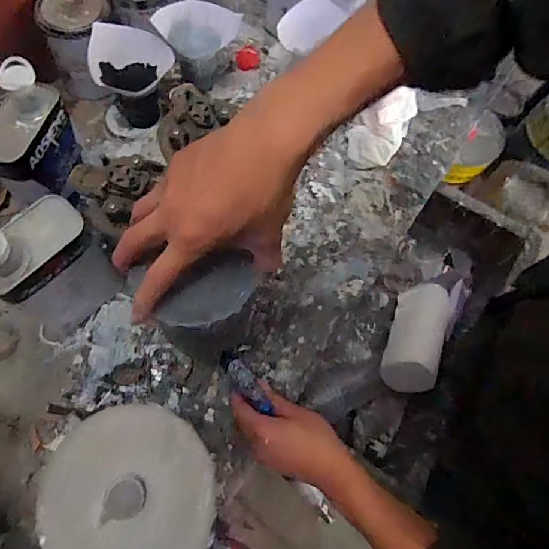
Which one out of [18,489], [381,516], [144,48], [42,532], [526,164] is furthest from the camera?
[526,164]

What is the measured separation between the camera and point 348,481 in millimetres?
429

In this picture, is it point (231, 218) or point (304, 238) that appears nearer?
point (231, 218)

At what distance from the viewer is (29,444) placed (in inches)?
20.58

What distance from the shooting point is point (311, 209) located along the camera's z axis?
0.66 meters

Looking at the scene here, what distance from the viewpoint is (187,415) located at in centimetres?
55.1

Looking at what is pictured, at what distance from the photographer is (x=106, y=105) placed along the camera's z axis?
2.292ft

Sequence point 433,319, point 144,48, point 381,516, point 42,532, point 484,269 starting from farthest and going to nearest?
1. point 484,269
2. point 433,319
3. point 144,48
4. point 381,516
5. point 42,532

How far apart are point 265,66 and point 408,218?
36.1cm

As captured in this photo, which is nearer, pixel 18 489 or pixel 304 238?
pixel 18 489

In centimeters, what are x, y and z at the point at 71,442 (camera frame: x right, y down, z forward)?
(-12.1, 9.9, 25.8)

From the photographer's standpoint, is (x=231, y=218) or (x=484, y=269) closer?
(x=231, y=218)

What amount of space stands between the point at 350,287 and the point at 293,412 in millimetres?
216

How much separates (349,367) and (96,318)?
41.4cm

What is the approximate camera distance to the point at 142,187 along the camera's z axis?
0.47m

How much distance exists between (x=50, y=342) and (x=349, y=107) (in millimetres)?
489

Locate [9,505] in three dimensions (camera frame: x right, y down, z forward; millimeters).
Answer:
(-298, 259, 482)

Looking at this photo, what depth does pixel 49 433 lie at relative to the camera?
20.86 inches

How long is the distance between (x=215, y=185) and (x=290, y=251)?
14.10 inches

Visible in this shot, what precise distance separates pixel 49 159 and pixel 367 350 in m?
0.60

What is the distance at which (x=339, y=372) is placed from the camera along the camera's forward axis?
753mm

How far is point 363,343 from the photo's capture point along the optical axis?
830 mm

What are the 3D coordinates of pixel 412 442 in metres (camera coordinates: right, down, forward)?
(0.203, 0.252, 0.703)
